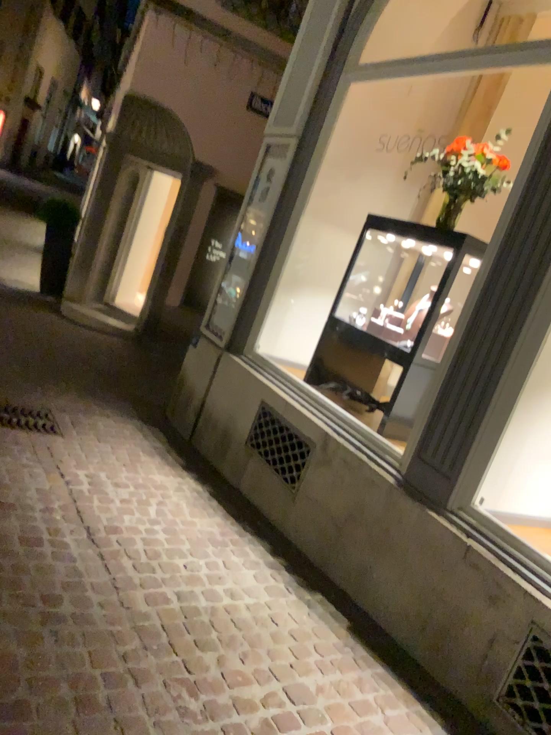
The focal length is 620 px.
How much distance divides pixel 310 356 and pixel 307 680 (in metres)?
2.49

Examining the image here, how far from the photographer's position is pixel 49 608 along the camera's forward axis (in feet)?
7.09

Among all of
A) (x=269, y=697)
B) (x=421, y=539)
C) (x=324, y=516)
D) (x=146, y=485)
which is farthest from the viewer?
(x=146, y=485)

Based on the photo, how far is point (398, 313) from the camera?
4.46m

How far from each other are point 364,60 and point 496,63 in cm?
145

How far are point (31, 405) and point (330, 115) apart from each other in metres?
2.84

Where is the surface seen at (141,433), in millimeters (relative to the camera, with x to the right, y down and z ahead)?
(-970, 536, 4453)

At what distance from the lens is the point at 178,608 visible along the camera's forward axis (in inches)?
95.5

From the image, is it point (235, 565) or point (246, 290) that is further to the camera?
point (246, 290)

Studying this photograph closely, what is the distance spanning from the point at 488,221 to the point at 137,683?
406 centimetres

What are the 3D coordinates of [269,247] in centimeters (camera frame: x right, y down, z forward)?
(-3, -80, 437)

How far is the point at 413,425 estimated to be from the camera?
317 centimetres

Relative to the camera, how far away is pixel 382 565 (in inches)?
110

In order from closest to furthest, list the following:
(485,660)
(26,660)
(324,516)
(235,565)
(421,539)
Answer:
(26,660)
(485,660)
(421,539)
(235,565)
(324,516)

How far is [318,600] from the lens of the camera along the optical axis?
278 cm

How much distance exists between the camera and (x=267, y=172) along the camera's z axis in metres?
4.53

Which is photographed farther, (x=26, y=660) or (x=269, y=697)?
(x=269, y=697)

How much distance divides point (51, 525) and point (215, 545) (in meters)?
0.78

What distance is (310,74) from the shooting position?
436cm

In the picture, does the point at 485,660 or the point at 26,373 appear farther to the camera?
the point at 26,373

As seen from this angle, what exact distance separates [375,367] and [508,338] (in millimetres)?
1929

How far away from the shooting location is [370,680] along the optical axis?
89.4 inches

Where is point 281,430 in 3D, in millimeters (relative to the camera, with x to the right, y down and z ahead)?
(40, 431, 3732)
